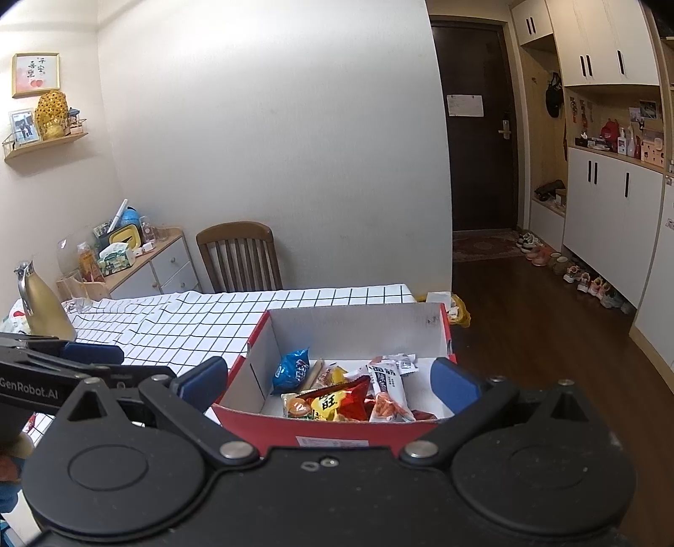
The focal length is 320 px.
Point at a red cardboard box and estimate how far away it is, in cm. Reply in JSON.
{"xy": [319, 431], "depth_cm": 30.5}
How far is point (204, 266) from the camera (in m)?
1.561
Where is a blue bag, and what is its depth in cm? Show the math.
Position in the image: (291, 370)
Edges: (278, 366), (304, 379)
Size in pixels = √((304 - 278)² + (379 - 366)²) = 29 px
True size ≈ 4.5 cm
Distance = focal length · true size / size in pixels = 320 · 4.5 / 29 = 49.7 cm
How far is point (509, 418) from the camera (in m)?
0.074
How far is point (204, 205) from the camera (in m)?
1.408
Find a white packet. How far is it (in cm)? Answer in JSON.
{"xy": [386, 389], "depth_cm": 34.7}
